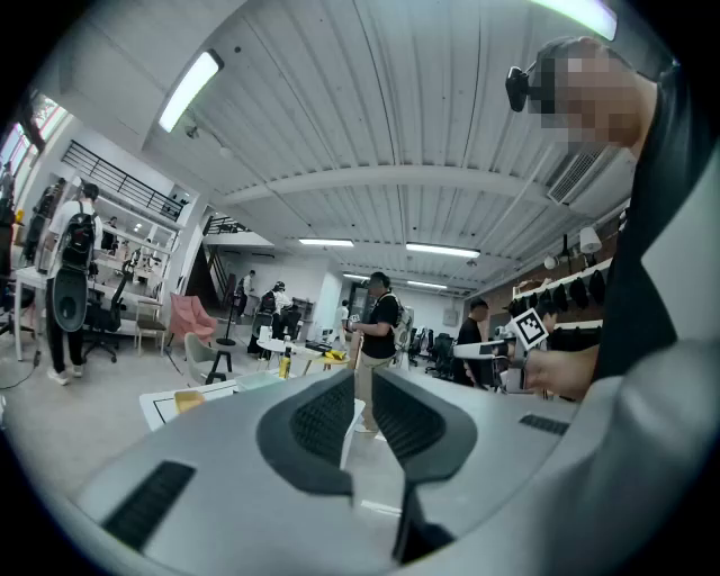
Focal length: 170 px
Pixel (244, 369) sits 212 centimeters from the camera.
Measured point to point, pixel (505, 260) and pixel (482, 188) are 252 centimeters apart.
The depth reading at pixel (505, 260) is 304 centimeters.
